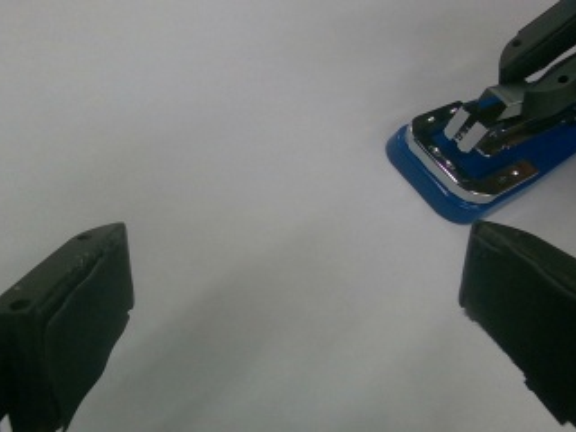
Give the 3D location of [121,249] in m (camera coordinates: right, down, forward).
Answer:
(-0.037, 0.007, 0.085)

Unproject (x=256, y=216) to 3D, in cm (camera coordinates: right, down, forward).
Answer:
(-1.4, 0.0, 16.6)

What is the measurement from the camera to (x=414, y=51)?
262mm

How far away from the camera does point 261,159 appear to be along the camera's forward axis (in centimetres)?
18.4

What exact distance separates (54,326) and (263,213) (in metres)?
0.113

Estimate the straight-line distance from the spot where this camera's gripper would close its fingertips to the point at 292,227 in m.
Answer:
0.053

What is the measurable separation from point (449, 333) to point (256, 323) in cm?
7.5

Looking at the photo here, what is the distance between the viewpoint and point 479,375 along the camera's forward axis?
0.486 ft

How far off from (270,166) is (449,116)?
93mm

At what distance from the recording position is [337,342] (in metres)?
0.143

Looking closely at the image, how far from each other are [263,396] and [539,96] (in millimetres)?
154

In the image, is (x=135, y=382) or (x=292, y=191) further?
(x=292, y=191)

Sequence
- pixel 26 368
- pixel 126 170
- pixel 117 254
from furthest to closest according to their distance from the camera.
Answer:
1. pixel 126 170
2. pixel 117 254
3. pixel 26 368

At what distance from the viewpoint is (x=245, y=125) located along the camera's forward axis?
19.4 centimetres

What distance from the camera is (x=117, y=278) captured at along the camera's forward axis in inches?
3.24

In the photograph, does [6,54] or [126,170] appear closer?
[126,170]

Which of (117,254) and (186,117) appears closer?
(117,254)

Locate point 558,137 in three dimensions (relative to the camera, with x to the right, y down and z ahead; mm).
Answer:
(141, -41, 215)

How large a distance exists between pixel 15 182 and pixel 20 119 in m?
0.037

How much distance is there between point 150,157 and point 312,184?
0.075m

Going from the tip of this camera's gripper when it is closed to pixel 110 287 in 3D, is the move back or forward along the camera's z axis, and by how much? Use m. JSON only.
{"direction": "back", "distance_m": 0.035}

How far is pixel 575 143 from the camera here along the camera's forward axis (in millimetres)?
219

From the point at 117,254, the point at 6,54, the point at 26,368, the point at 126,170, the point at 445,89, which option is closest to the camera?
the point at 26,368

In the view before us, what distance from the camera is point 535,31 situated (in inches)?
6.68

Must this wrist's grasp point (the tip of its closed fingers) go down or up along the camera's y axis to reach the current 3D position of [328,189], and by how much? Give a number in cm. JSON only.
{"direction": "up", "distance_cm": 2.0}

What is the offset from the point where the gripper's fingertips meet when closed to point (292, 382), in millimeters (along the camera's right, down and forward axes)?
(1, 49, 18)

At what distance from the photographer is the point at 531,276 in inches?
3.02
